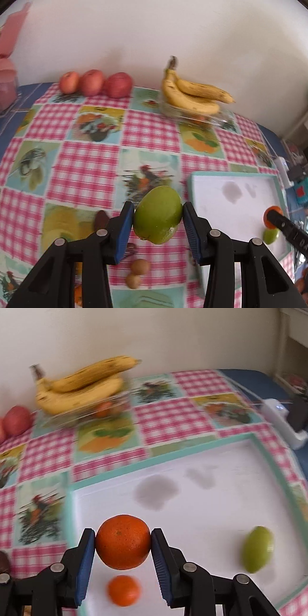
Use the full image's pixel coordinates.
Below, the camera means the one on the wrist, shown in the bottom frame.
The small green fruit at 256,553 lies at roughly 16 centimetres from the camera.
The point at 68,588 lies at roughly 5 centimetres from the camera.
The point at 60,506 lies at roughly 24 centimetres from the camera.
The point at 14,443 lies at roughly 35 centimetres from the camera.
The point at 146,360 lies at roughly 42 centimetres from the camera.
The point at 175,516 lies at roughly 22 centimetres from the camera.
